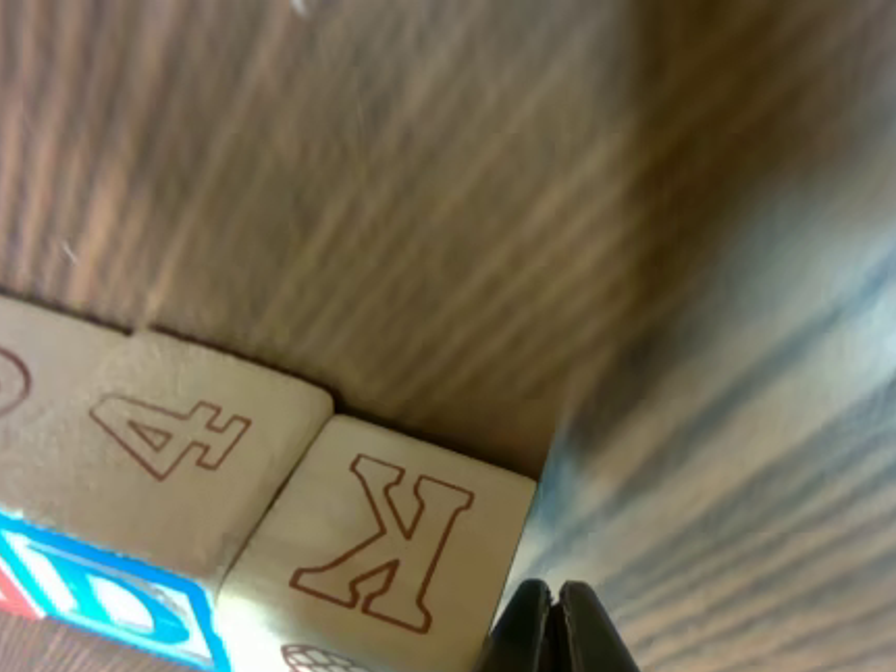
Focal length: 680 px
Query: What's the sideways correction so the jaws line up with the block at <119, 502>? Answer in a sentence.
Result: Measured sideways from the fingers, the position of the block at <119, 502> is 0.052 metres to the left.
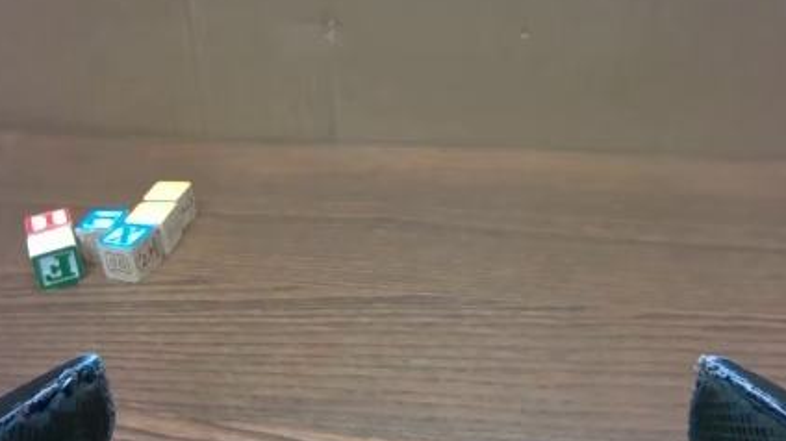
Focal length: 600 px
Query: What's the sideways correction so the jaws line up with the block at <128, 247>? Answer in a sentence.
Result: Measured sideways from the fingers, the position of the block at <128, 247> is 0.190 metres to the left.
